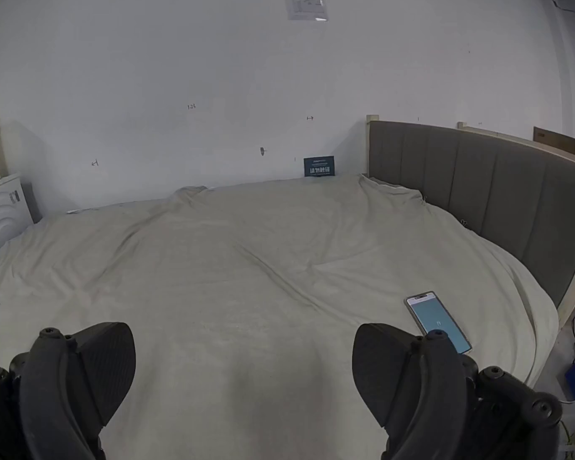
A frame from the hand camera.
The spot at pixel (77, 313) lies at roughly 37.4 centimeters from the camera.
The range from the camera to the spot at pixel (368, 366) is 9.1 centimeters.
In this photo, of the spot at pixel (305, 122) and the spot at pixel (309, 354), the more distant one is the spot at pixel (305, 122).
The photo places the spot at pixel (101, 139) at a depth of 97.3 centimeters.
